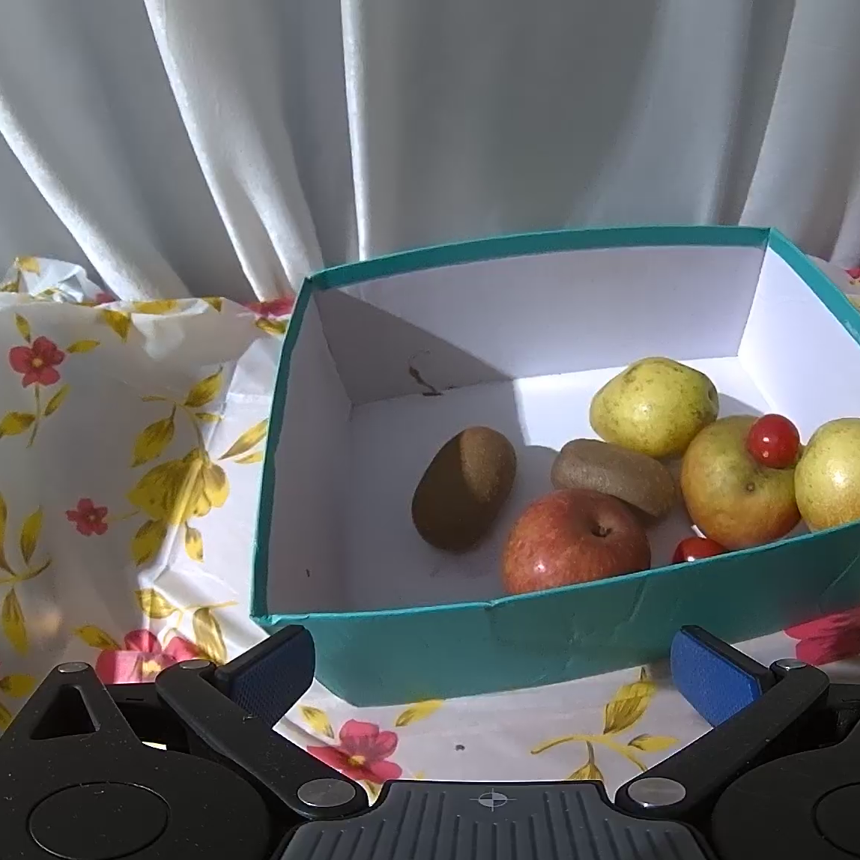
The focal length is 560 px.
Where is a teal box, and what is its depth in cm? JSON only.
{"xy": [565, 637], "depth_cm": 19.8}
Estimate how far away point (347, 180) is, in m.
0.371
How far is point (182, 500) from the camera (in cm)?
33.5
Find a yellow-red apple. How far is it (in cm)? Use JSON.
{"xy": [741, 480], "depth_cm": 24.6}
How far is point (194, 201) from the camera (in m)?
0.376
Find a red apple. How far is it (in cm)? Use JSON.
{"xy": [576, 540], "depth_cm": 23.3}
